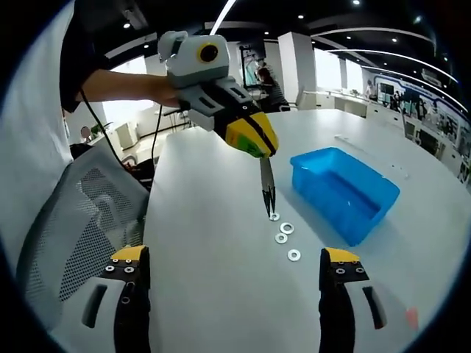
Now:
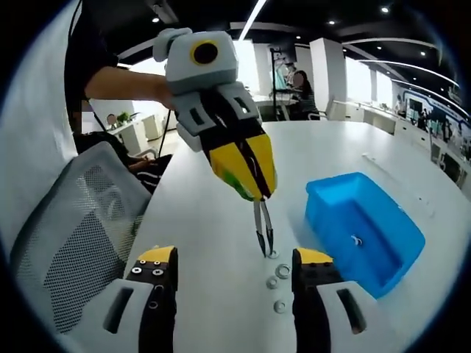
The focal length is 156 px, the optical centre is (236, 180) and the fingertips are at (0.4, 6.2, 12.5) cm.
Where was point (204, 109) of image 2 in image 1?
[210, 97]
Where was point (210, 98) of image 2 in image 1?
[211, 89]
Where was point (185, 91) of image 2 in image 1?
[189, 84]
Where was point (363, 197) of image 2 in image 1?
[339, 167]
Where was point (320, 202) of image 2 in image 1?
[304, 171]
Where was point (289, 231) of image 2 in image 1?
[282, 198]
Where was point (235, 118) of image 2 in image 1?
[236, 102]
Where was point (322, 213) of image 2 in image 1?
[307, 180]
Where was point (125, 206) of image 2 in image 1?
[125, 206]
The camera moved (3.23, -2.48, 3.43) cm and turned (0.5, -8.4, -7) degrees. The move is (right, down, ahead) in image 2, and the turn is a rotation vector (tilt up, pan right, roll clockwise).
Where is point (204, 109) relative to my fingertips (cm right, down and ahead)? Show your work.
Same point in image 1: (210, 97)
Lens distortion: large, but it has little effect on this depth
With the camera's turn undone = (210, 97) rotated by (-0.5, 8.4, 7) degrees = (243, 98)
Disparity in x = 243 - 204 = 39 px
Pixels from centre = 243 - 236 = 7 px
Depth = (focal length · move right - pixels from centre · move ahead) / disparity = (156 · 3.23 - 7 · 3.43) / 39 = (503.88 - 24.01) / 39 = 479.87 / 39 = 12.3 cm
Right of the camera ≈ -2.7 cm
Down from the camera ≈ -6.2 cm
From the fingertips = (right, down, depth) - fingertips = (-2.7, -6.2, 12.3) - (0.4, 6.2, 12.5) = (-3.1, -12.4, -0.2) cm
Would closing now pinch that exact spot? no
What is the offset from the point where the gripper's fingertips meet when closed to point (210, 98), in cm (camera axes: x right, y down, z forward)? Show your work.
Same point in image 1: (211, 89)
Lens distortion: large, but it has little effect on this depth
With the camera's turn undone = (211, 89) rotated by (-0.5, 8.4, 7) degrees = (245, 91)
Disparity in x = 245 - 210 = 35 px
Pixels from centre = 245 - 236 = 9 px
Depth = (focal length · move right - pixels from centre · move ahead) / disparity = (156 · 3.23 - 9 · 3.43) / 35 = (503.88 - 30.87) / 35 = 473.01 / 35 = 13.5 cm
Right of the camera ≈ -2.6 cm
Down from the camera ≈ -7.9 cm
From the fingertips = (right, down, depth) - fingertips = (-2.6, -7.9, 13.5) - (0.4, 6.2, 12.5) = (-3.0, -14.1, 1.0) cm
Would closing now pinch that exact spot? no
